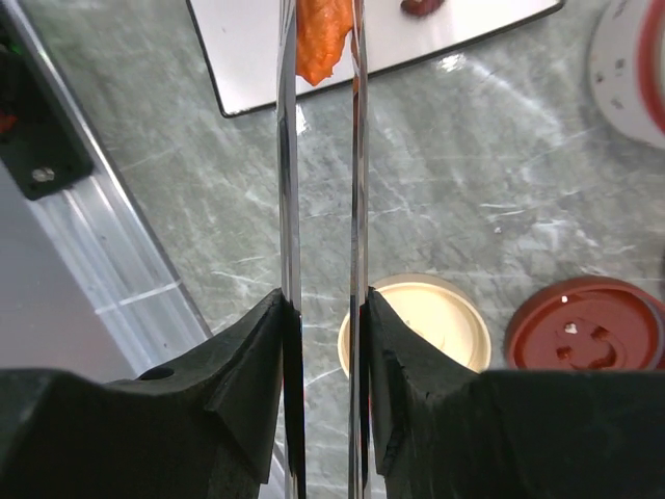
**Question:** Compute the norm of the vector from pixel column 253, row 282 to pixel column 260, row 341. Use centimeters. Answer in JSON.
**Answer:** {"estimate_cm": 24.9}

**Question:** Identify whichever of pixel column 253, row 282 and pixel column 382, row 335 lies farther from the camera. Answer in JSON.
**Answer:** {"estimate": "pixel column 253, row 282"}

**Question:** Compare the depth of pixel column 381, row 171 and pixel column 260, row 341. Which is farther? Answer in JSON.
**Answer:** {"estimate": "pixel column 381, row 171"}

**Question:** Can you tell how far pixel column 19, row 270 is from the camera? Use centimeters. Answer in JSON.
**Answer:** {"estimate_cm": 37.3}

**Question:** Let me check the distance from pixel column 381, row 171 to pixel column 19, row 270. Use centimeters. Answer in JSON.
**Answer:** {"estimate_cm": 34.4}

